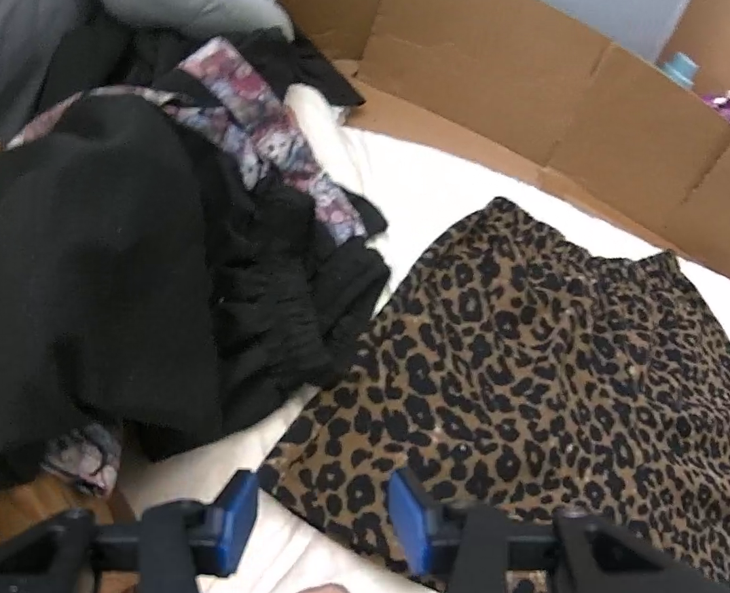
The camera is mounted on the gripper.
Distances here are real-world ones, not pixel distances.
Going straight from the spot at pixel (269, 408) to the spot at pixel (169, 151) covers 0.169 m.
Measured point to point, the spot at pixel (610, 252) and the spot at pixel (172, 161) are 0.503 m apart.
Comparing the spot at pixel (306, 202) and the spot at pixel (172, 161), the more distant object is the spot at pixel (306, 202).
